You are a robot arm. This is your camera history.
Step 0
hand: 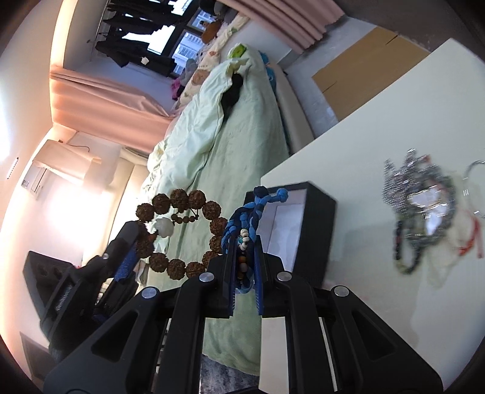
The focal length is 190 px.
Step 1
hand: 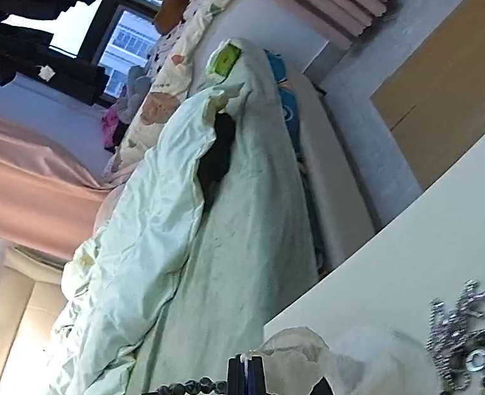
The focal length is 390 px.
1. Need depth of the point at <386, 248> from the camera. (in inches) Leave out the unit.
12.6
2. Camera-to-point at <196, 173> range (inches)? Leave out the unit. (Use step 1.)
32.9
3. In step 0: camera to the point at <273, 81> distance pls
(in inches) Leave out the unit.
32.8
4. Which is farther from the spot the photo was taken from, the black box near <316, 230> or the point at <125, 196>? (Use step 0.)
point at <125, 196>
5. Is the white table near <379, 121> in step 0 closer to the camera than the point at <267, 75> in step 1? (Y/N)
Y
